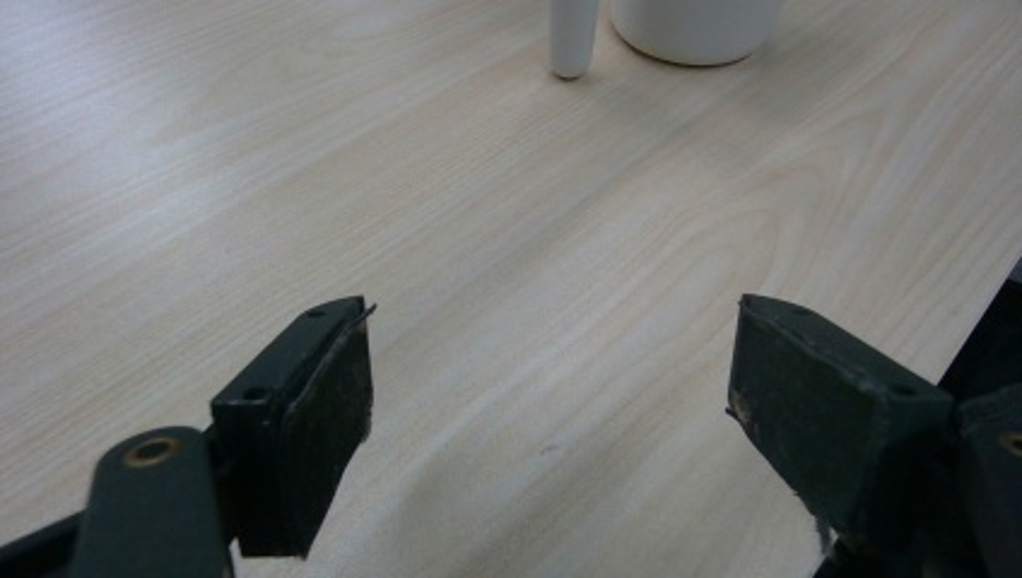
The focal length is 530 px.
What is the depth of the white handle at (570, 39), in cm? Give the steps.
Real span ≈ 1.6 cm
Opposite edges: (550, 39), (591, 39)
Apparent span = 591 - 550 = 41 px
Distance from the camera = focal length · real span / apparent span = 530 · 1.6 / 41 = 20.7 cm
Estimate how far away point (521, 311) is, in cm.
15.2
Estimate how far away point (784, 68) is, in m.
0.220
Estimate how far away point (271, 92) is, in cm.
21.4
